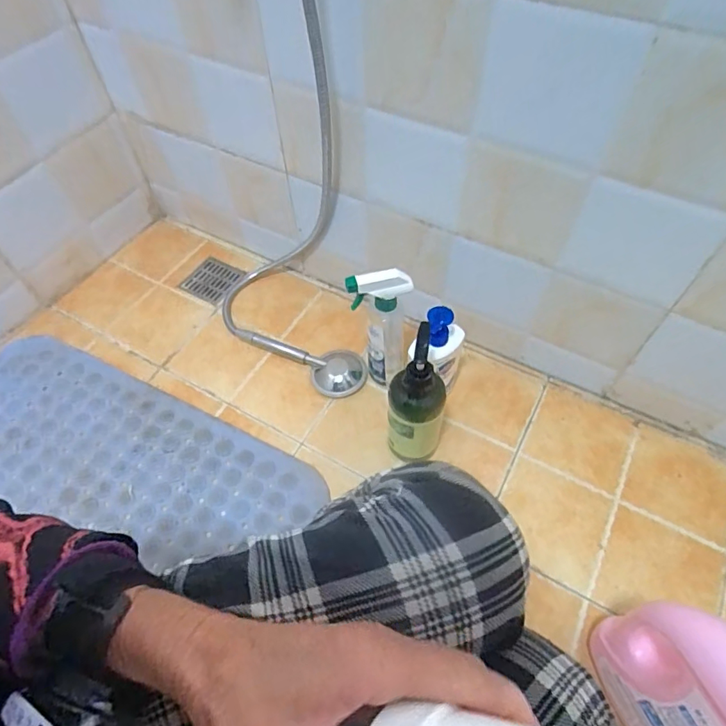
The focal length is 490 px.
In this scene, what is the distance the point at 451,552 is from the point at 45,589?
7.72 inches

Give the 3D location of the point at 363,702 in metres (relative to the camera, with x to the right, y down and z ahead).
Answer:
(0.000, 0.130, 0.190)

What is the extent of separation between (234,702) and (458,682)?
8.7 cm

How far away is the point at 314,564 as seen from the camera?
0.886 ft

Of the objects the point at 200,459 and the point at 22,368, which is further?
the point at 22,368

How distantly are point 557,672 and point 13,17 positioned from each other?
95.1cm

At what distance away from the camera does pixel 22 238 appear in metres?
0.850

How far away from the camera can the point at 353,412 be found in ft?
2.660

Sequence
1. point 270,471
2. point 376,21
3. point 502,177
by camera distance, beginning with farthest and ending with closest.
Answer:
point 270,471, point 502,177, point 376,21

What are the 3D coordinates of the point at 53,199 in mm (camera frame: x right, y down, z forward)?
(-544, -287, 864)

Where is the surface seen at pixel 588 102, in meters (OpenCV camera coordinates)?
(0.225, -0.260, 0.489)

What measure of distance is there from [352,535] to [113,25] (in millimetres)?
823

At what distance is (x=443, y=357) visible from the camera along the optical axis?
2.302 ft

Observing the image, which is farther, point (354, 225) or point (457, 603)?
point (354, 225)

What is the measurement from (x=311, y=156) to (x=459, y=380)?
42.3 centimetres

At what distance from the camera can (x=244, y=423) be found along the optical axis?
0.798 metres

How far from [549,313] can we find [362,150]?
0.359 m

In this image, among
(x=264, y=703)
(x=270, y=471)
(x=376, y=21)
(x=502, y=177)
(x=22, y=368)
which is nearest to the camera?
(x=264, y=703)

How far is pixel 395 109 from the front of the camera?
602mm

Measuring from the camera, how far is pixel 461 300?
79.9 centimetres

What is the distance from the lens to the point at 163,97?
0.802m

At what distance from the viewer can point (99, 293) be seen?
962 mm

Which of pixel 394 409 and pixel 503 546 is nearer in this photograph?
pixel 503 546
